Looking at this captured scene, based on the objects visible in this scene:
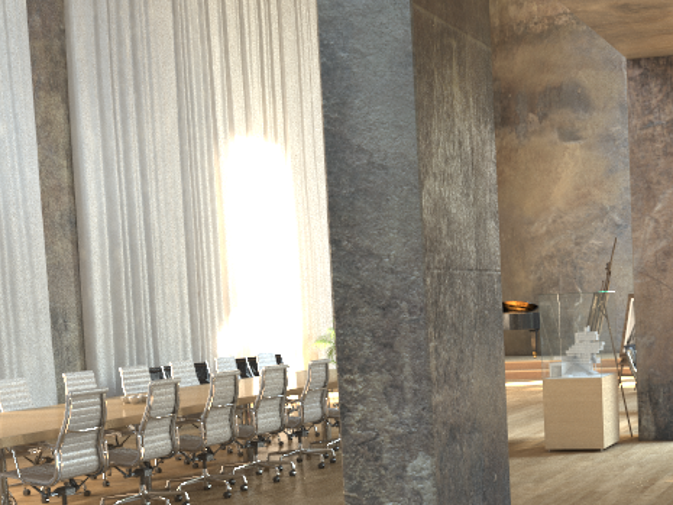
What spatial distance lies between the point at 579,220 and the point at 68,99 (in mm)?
12242

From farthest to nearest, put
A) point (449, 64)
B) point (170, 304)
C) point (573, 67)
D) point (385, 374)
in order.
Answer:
point (573, 67) → point (170, 304) → point (449, 64) → point (385, 374)

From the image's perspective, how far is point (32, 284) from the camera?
54.8 feet

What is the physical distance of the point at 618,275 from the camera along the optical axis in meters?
26.5

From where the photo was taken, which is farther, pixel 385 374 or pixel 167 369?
pixel 167 369

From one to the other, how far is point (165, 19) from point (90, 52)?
2139 millimetres

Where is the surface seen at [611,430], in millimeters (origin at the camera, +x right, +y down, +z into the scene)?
(2704, 1738, 12274)

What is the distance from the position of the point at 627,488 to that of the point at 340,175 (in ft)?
16.1

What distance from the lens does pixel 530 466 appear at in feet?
36.7

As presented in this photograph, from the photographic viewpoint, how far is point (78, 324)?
17764 mm

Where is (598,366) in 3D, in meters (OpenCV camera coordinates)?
(9.23, 3.98, 44.28)

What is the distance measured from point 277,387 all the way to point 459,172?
5.69 metres

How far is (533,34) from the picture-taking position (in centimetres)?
2722

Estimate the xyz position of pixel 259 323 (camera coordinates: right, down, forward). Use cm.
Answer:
(-130, 123, 2210)

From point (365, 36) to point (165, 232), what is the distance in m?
14.2

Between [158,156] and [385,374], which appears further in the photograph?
[158,156]

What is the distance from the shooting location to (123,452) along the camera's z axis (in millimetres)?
9898

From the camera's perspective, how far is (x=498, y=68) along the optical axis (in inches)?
1100

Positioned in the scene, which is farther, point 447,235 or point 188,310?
point 188,310

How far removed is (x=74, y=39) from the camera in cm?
1802

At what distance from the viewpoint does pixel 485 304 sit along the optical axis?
248 inches

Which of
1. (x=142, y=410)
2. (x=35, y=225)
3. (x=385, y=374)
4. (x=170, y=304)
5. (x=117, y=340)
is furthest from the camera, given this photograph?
(x=170, y=304)

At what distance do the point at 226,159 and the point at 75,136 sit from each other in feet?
12.8
